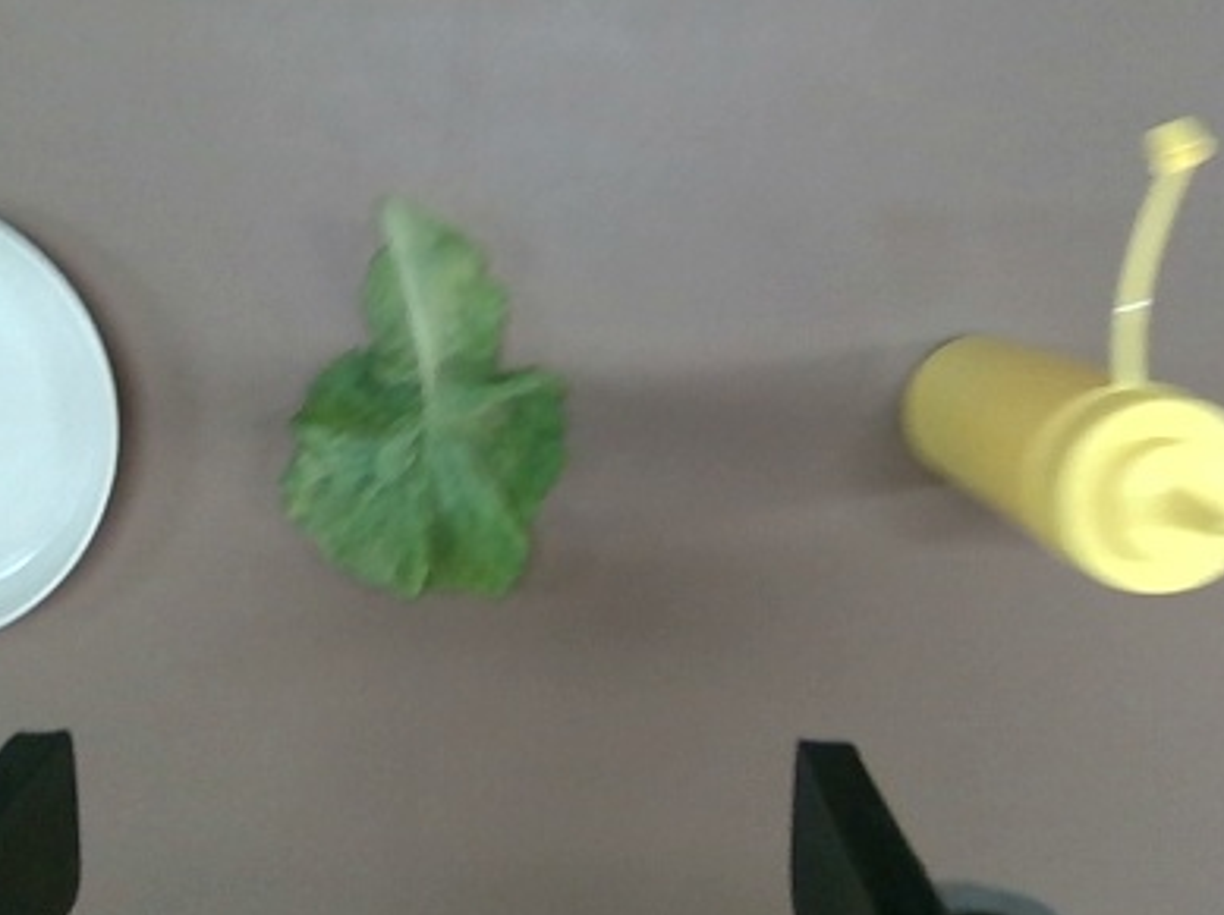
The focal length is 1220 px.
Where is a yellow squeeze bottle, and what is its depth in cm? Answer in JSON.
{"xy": [1131, 473], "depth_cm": 35.4}
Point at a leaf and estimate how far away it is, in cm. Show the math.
Location: (426, 466)
Edges: (372, 584), (495, 284)
Apparent size = sqrt((495 - 372)^2 + (584 - 284)^2) = 324 px
Actual size ≈ 14.0 cm
Depth = focal length * actual size / apparent size = 1220 * 14.0 / 324 = 52.7 cm
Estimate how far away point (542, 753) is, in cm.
54.9
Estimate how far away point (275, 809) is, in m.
0.55
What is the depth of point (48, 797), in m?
0.14
